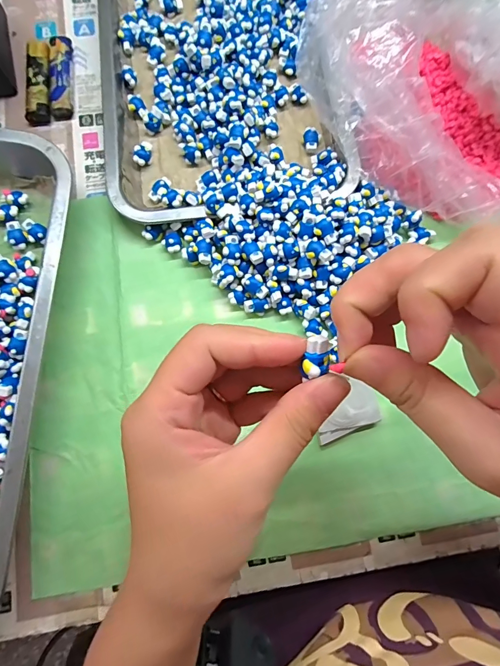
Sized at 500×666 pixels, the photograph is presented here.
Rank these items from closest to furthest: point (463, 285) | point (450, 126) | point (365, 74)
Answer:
point (463, 285) → point (365, 74) → point (450, 126)

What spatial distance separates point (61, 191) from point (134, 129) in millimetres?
103

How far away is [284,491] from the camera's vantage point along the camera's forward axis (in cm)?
26.7

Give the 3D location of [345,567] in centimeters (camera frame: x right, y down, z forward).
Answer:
(6.8, 16.7, 25.8)

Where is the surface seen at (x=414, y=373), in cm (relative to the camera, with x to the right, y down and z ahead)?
(5.9, 1.5, 13.1)

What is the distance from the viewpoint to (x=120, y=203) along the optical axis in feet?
0.956

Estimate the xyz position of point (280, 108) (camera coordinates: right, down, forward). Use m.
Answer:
(0.029, -0.210, 0.340)

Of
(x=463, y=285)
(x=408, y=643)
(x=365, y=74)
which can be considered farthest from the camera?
(x=365, y=74)

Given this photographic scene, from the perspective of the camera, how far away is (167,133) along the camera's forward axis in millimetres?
330

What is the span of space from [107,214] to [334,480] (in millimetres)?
283

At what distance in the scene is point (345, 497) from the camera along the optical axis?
0.267 m

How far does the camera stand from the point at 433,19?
337 mm

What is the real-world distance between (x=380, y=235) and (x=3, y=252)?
0.303m

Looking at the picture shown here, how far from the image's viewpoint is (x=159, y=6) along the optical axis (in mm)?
354

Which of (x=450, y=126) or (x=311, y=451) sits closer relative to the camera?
(x=311, y=451)

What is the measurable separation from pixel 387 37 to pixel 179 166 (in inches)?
7.18

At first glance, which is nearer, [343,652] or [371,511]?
[343,652]

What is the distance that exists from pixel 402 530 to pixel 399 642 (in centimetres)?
9.8

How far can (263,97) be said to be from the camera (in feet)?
1.086

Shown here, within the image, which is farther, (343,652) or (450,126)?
(450,126)

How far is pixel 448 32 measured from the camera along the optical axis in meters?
0.324

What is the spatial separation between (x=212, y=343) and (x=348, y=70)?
256mm

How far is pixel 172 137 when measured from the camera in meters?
0.329
